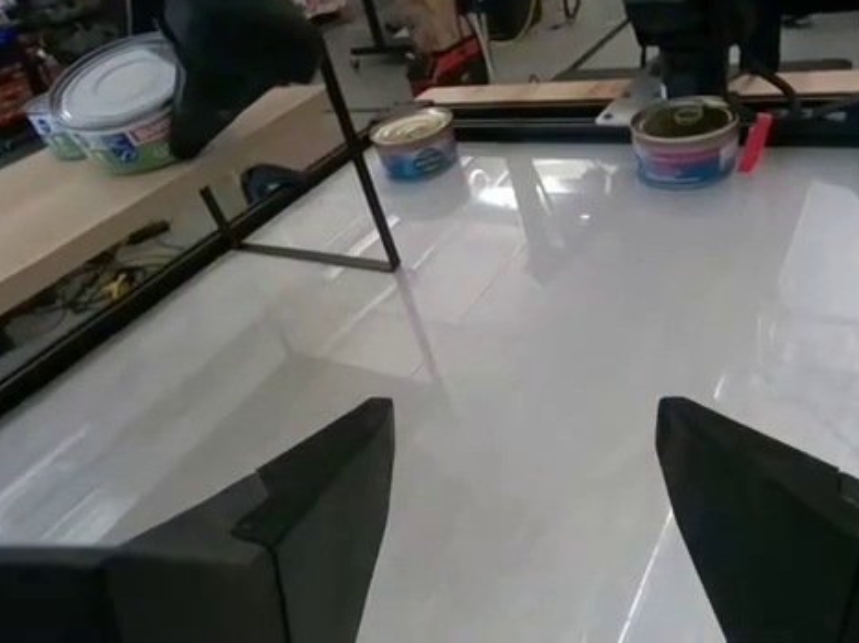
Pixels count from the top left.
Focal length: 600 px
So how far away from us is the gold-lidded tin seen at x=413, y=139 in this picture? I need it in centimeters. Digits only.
58.3

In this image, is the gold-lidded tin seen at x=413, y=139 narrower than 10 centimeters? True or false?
True.

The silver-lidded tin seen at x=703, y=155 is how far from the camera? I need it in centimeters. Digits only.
45.8

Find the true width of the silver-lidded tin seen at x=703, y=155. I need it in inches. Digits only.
3.0

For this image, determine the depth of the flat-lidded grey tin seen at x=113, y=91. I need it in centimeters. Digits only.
31.8

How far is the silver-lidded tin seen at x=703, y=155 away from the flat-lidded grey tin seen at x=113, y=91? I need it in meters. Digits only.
0.396

